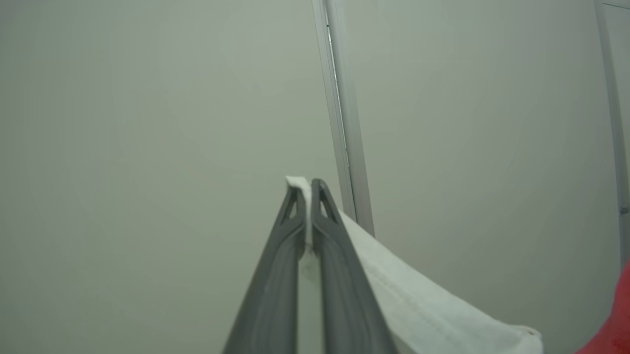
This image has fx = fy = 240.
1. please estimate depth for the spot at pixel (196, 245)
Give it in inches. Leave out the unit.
18.5
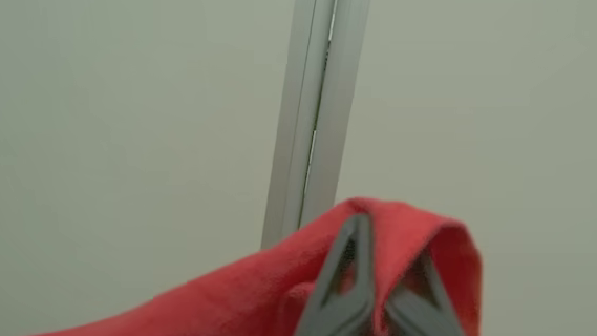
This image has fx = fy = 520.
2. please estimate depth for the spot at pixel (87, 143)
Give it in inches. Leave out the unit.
23.1
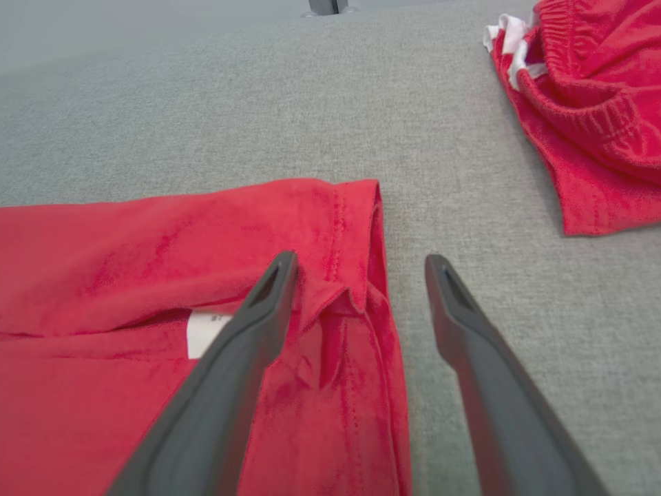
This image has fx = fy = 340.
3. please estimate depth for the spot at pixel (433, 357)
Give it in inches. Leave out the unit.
5.0
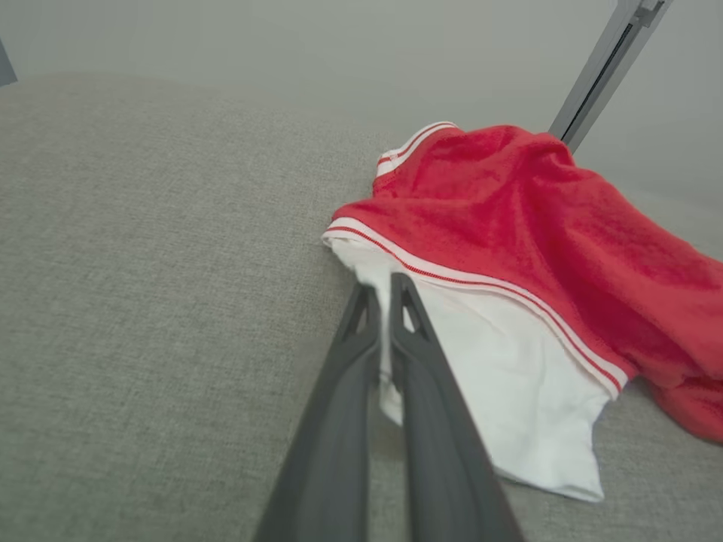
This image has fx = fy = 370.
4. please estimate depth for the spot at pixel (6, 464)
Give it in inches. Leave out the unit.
4.8
